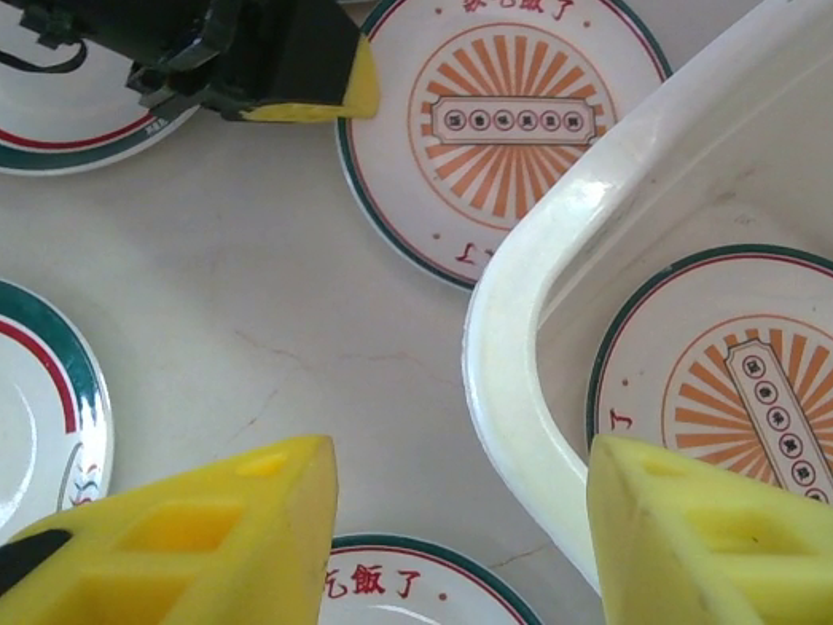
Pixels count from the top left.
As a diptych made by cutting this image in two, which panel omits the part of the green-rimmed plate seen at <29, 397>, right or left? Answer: Right
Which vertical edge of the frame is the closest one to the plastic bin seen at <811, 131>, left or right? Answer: Right
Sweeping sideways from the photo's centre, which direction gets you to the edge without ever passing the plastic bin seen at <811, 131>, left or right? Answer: Left
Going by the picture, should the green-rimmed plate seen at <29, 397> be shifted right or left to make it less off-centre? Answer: Right
